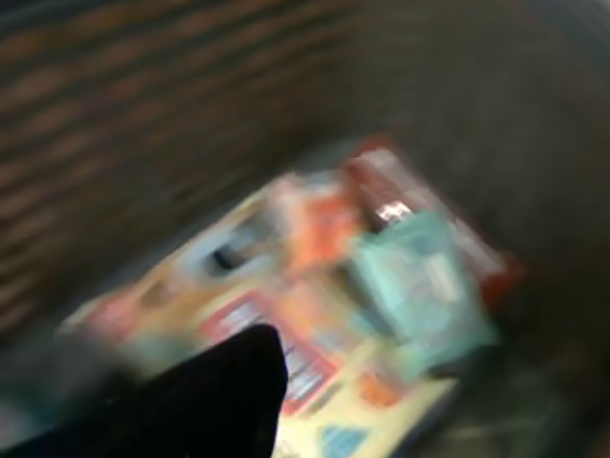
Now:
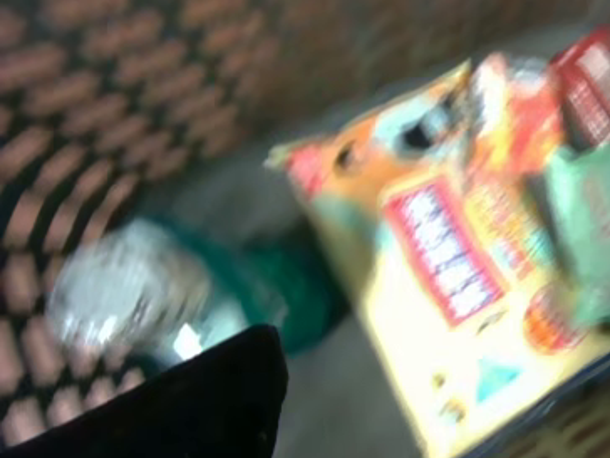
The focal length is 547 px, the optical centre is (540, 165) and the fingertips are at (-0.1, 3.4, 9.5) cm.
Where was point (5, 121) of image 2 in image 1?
out of view
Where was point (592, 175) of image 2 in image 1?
[393, 248]
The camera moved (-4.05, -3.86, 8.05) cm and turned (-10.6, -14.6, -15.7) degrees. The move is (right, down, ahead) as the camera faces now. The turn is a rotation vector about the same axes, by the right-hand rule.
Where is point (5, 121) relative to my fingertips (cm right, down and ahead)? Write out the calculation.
Same point in image 1: out of view, so can't triangulate
Depth by eye ≈ 22.4 cm
Right of the camera ≈ -22.2 cm
Down from the camera ≈ -1.8 cm
Offset = (right, down, depth) − fingertips = (-22.2, -1.8, 22.4) − (-0.1, 3.4, 9.5) = (-22.1, -5.2, 12.9) cm
Would closing now pinch that exact spot? no
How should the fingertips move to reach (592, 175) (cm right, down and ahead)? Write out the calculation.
Same point in image 1: (393, 248)
Lens distortion: small
With the camera's turn undone = (393, 248) rotated by (10.6, 14.6, 15.7) degrees = (532, 123)
Disparity in x = 532 − 592 = -60 px
Pixels from centre = 532 − 540 = -8 px
Depth = (focal length × move right − pixels from centre × move ahead) ÷ disparity = (547 × (-4.05) − (-8) × 8.05) ÷ (-60) = (-2215.35 − (-64.4)) ÷ (-60) = -2150.95 ÷ (-60) = 35.8 cm
Right of the camera = (x − centre x) × depth ÷ focal length = (592 − 540) × 35.8 ÷ 547 = 3.4 cm
Down from the camera = (y − centre y) × depth ÷ focal length = (175 − 165) × 35.8 ÷ 547 = 0.7 cm
Offset = (right, down, depth) − fingertips = (3.4, 0.7, 35.8) − (-0.1, 3.4, 9.5) = (3.5, -2.7, 26.3) cm
Would closing now pinch that exact spot? no
